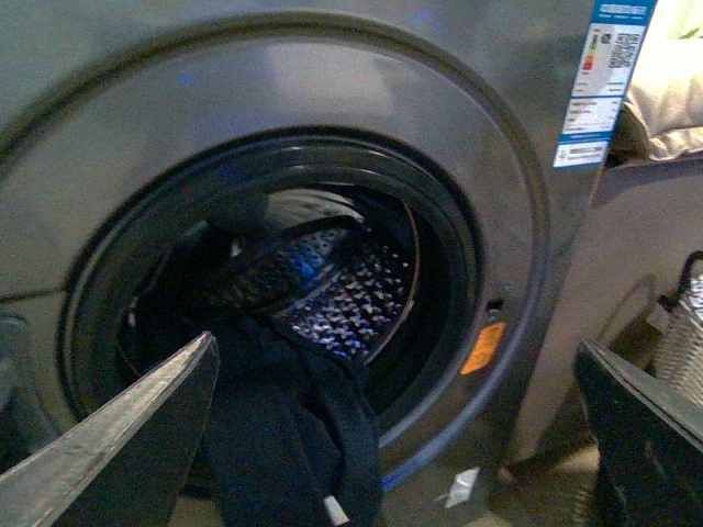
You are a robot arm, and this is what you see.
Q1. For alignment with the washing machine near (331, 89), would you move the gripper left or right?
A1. Going by the photo, left.

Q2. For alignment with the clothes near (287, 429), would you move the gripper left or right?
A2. Going by the photo, left.

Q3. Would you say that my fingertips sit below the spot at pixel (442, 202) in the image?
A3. Yes.

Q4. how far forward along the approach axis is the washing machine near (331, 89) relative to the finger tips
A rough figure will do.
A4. Looks like 0.21 metres.

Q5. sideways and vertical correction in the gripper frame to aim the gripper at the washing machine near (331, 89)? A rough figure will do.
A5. Shift 0.02 metres left and 0.03 metres up.

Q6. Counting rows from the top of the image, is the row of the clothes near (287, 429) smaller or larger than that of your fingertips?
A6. The row number is larger for the clothes near (287, 429).

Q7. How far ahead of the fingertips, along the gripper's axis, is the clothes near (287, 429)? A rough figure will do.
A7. The clothes near (287, 429) is 0.22 metres ahead.

